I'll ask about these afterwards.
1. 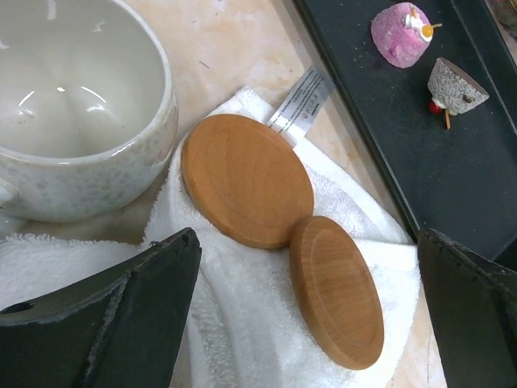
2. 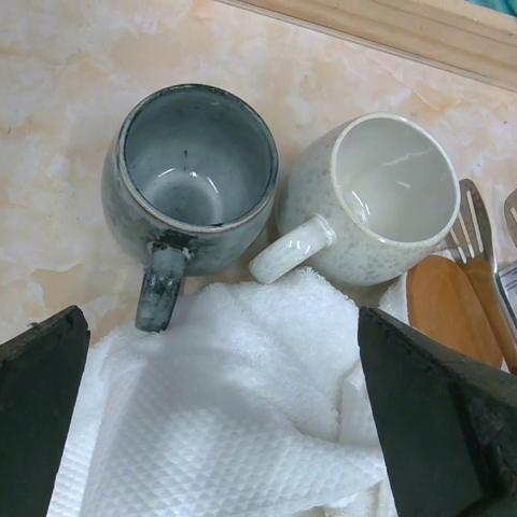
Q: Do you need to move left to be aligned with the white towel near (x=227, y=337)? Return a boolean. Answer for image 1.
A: true
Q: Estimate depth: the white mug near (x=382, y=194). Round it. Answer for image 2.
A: Looks like 12 inches.
